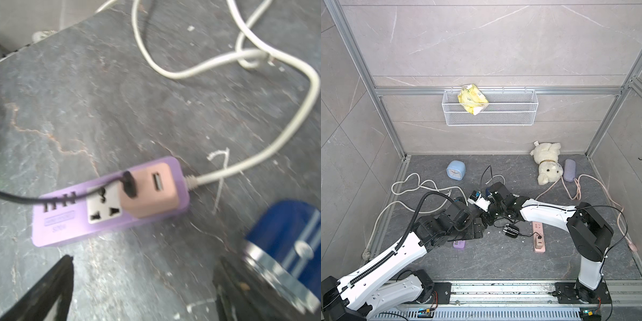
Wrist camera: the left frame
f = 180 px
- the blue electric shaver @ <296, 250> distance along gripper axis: 1.1 in.
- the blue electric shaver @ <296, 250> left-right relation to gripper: Right.
